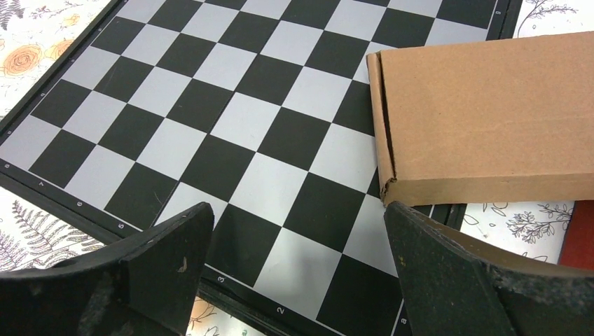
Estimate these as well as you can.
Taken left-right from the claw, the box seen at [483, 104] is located 0.09 meters to the right.
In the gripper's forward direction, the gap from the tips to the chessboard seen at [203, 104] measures 0.09 meters.
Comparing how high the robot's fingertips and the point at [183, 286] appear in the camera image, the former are higher.
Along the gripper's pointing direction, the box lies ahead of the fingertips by 0.04 meters.
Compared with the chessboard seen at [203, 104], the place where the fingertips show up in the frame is lower.
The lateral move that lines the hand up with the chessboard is 0.07 meters to the left.
